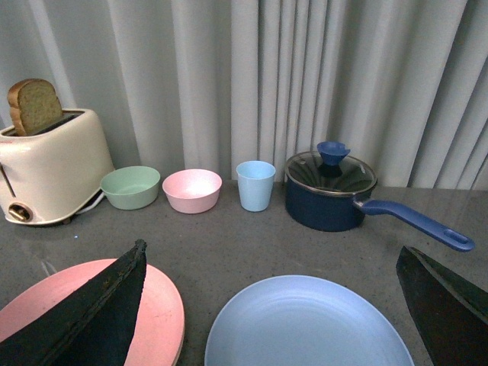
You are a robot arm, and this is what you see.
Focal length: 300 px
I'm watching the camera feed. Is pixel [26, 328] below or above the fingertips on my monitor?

below

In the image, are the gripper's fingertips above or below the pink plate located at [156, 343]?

above

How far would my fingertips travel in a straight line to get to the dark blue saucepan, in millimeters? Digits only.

447

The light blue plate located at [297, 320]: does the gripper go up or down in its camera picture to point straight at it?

down

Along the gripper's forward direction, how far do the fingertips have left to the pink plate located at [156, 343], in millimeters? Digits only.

133

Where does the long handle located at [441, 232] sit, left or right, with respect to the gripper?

right

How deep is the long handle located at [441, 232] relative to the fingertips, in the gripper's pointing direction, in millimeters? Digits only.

245

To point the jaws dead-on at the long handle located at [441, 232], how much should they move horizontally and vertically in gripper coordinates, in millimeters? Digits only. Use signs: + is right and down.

[256, 187]

